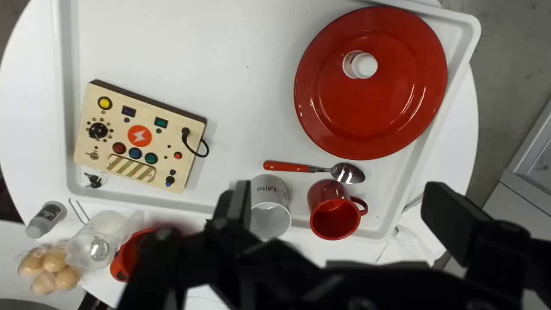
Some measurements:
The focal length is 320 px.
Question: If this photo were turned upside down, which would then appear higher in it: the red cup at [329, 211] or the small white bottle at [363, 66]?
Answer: the red cup

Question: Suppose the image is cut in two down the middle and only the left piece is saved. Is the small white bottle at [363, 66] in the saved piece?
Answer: no

